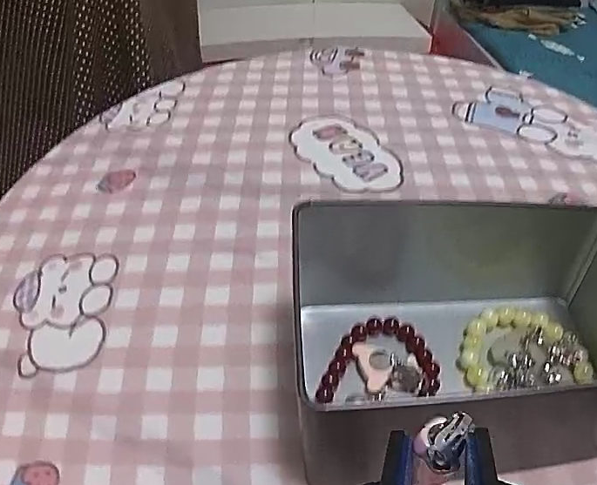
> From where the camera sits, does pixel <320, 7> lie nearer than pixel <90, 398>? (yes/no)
no
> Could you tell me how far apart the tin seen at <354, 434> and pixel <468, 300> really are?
12.7 cm
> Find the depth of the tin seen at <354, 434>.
16.2 cm
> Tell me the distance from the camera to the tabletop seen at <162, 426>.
22.1 cm
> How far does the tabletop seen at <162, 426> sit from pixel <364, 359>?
9.6 cm
